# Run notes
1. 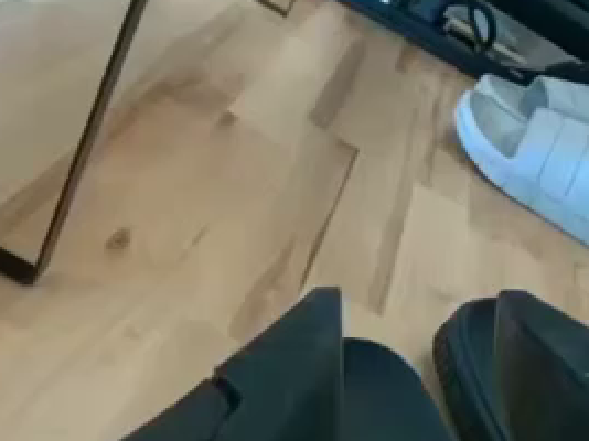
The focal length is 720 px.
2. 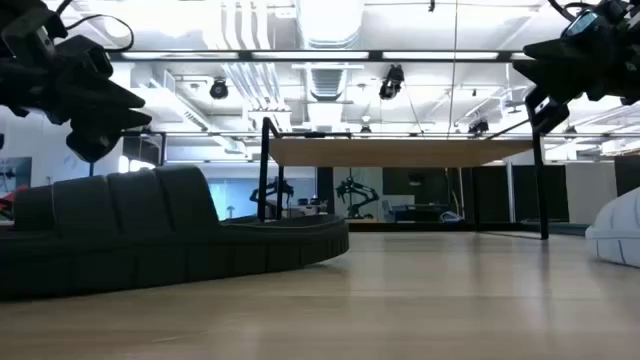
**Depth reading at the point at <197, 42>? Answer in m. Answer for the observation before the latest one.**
The camera is 0.495 m from the point at <197, 42>.

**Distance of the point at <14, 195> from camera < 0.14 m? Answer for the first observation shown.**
Nope.

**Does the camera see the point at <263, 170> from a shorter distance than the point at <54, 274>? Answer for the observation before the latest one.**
Nope.

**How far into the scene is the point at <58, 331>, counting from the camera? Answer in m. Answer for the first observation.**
About 0.276 m.

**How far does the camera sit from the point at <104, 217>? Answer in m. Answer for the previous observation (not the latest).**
Depth: 0.331 m.

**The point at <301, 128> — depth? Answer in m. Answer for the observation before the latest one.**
Estimated at 0.459 m.

